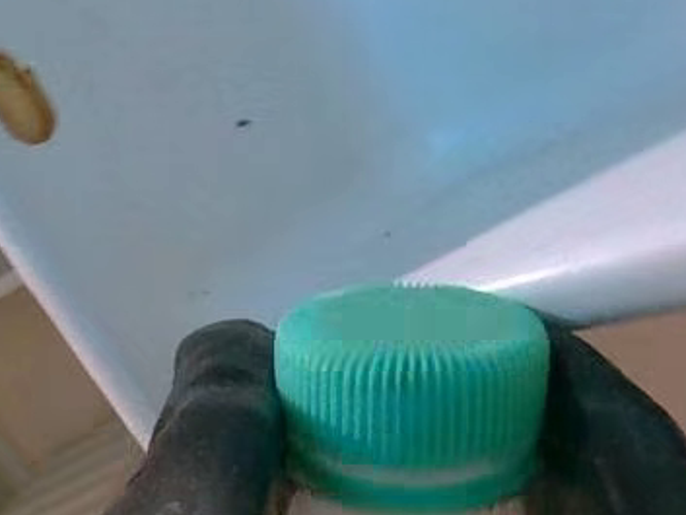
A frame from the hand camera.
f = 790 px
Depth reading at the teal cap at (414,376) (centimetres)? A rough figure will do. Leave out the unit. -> 7
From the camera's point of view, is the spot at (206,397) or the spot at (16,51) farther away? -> spot at (16,51)
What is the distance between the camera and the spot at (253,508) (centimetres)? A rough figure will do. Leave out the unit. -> 6
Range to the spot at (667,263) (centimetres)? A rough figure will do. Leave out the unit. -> 7
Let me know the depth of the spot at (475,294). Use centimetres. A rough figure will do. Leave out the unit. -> 9
